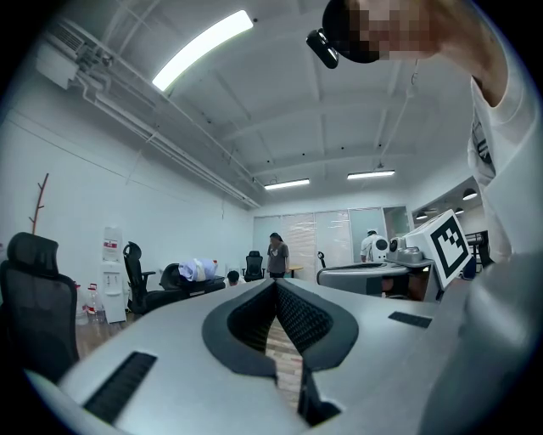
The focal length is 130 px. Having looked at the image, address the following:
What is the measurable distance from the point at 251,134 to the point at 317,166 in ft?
6.789

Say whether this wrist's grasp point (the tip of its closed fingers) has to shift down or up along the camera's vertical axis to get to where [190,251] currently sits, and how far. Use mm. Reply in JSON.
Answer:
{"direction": "down", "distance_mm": 690}

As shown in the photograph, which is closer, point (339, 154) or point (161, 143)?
point (161, 143)

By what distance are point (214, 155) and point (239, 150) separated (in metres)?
0.679

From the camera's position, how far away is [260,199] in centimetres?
464.2

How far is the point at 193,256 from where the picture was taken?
97.36 inches

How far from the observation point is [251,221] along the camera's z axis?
4616 mm

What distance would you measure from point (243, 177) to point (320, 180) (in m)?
2.460

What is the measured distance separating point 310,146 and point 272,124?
3.936ft

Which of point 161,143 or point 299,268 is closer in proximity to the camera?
point 161,143

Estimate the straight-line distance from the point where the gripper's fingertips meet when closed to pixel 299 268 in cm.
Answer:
317.3

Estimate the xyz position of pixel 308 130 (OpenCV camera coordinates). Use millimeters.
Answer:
(809, -1942, 2496)

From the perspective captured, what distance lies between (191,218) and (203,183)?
92.7 centimetres

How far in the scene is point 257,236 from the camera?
14.396 ft

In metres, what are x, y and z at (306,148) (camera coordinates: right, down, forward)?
(0.883, -1.768, 3.001)

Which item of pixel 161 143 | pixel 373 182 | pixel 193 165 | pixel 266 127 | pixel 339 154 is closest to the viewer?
pixel 161 143

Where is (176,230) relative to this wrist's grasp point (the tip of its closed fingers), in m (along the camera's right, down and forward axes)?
(-1.887, 0.212, 2.050)

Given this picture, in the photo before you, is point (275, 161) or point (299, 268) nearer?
point (299, 268)

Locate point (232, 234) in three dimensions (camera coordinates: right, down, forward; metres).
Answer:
(-1.199, 0.517, 3.797)

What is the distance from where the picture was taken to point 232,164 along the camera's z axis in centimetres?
322.7

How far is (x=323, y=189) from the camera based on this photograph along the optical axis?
3.937 meters

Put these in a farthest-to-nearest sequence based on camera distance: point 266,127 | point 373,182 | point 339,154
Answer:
point 373,182 → point 339,154 → point 266,127

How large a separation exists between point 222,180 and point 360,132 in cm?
340.3

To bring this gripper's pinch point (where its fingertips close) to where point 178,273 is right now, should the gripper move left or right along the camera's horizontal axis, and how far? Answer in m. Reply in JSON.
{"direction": "left", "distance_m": 0.480}

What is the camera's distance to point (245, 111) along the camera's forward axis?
80.76 inches

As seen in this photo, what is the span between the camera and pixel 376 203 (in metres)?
3.258

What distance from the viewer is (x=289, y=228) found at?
4067 millimetres
